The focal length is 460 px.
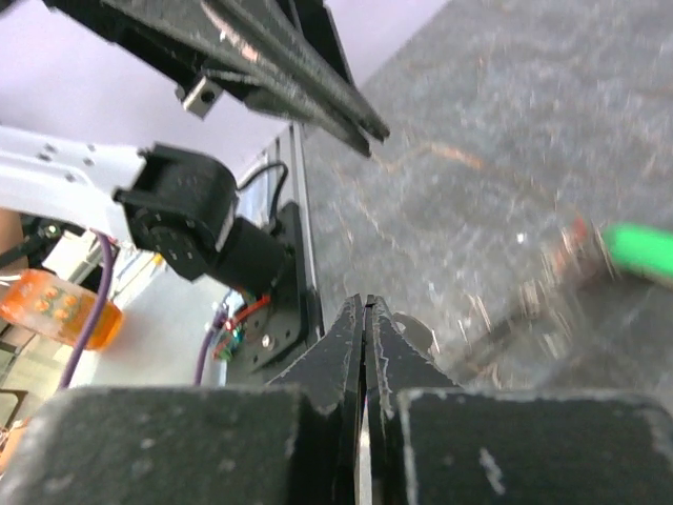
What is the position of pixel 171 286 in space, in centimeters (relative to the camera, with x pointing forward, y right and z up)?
(67.1, -23.5, -4.9)

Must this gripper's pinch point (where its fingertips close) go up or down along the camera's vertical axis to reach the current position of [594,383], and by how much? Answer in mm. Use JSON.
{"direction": "down", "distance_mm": 40}

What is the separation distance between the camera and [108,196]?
0.341 meters

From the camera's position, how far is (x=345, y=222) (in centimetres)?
41.7

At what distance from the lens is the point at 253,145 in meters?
0.697

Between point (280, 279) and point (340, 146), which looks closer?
point (280, 279)

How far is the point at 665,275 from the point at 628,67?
0.151 metres

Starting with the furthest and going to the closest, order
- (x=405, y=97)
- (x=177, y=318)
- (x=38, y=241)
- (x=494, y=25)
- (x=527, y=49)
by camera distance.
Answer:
1. (x=38, y=241)
2. (x=177, y=318)
3. (x=405, y=97)
4. (x=494, y=25)
5. (x=527, y=49)

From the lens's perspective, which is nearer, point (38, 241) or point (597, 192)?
point (597, 192)

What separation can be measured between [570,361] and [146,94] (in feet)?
2.055

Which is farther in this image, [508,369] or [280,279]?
[280,279]

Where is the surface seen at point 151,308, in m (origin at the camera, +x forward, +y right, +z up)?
(0.680, -0.266, -0.082)

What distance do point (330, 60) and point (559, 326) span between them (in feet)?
0.527

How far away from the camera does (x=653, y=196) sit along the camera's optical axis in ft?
0.696

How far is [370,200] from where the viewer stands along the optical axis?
15.95 inches

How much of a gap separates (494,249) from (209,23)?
0.658ft

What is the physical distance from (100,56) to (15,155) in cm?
31.9

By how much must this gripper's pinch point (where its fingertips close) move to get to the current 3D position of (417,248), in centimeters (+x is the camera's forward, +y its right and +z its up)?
(17.4, 4.9, 2.0)

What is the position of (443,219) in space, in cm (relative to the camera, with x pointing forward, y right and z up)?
(31.9, 7.6, 2.4)

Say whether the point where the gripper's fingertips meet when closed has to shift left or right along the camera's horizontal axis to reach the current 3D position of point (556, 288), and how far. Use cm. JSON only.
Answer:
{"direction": "right", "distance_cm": 10.4}

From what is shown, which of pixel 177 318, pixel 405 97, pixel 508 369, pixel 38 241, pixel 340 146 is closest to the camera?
pixel 508 369

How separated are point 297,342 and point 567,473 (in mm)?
338

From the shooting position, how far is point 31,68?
1.973ft

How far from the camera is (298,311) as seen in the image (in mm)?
374

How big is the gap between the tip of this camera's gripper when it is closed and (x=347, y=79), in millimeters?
78

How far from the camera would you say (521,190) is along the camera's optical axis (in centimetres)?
27.9

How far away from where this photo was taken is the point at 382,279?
1.098 ft
